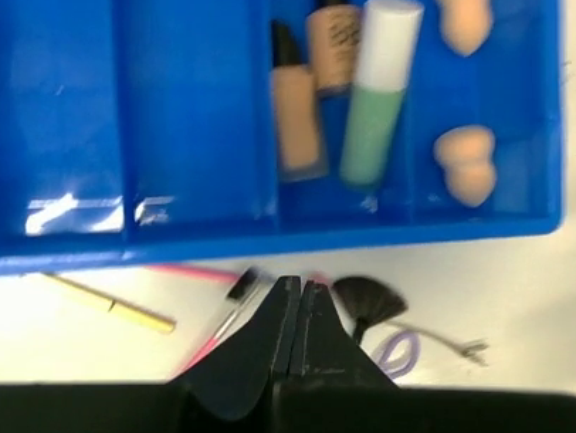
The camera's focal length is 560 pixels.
The distance separating the blue tray at <53, 56> and point <559, 253> is roughly 15.1 inches.
The distance separating point <3, 179> and the mint-green tube at <376, 98> is roughly 8.9 inches.
The distance separating point <388, 186> and point <437, 269> is roughly 3.3 inches.
The distance separating point <478, 122> and point <3, 239> is roughly 12.7 inches.
Of point <559, 253> and the mint-green tube at <376, 98>, the one in front from the camera's view is the mint-green tube at <376, 98>.
Along the camera's viewing axis, the blue tray at <53, 56> is 13.5 inches out.
Of point <437, 269> and point <3, 239>, the more remote from the camera is point <437, 269>.
Point <3, 179> has a depth from the camera of 13.4 inches.
